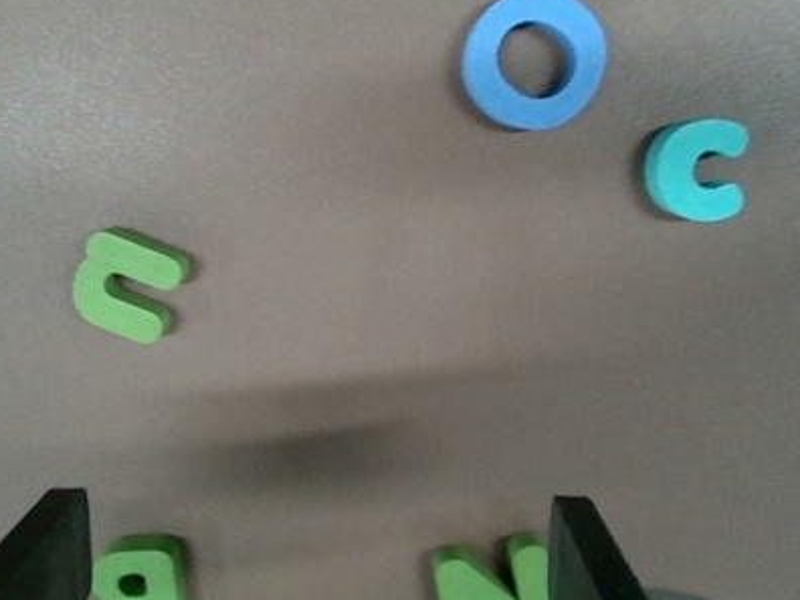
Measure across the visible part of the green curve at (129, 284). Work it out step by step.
Physical span ≈ 2.6 cm
Opposite edges: (111, 333), (147, 236)
Apparent span = √((147 - 111)² + (333 - 236)²) = 103 px
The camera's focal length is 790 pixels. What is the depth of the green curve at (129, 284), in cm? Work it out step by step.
Distance = focal length · physical span / apparent span = 790 · 2.6 / 103 = 19.9 cm
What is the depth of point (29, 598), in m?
0.124
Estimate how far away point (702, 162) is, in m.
0.195
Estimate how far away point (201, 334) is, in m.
0.200
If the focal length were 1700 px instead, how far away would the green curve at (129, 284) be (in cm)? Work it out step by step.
Distance = focal length · physical span / apparent span = 1700 · 2.6 / 103 = 42.9 cm
